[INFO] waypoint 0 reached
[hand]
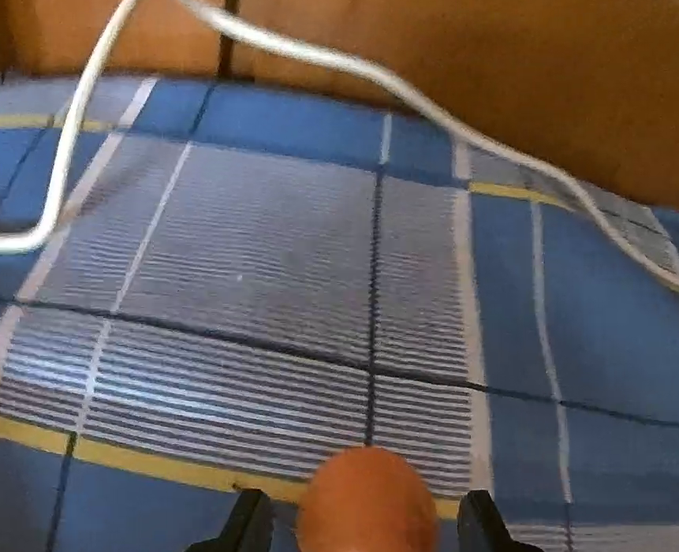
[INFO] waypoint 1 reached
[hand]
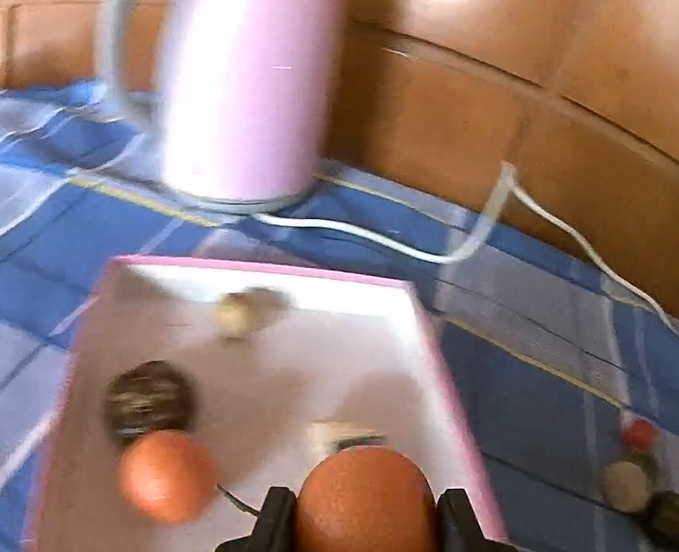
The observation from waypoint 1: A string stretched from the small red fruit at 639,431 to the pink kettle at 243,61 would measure 39.2 centimeters.
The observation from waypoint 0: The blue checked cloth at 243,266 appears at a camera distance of 18.4 centimeters.
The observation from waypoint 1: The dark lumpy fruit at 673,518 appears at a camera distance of 22.1 centimeters.
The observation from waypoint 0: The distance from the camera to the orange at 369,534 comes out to 10.2 centimeters.
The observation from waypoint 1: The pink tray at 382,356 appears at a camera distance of 29.3 centimeters.
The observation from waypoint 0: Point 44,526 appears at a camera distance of 10.9 centimeters.
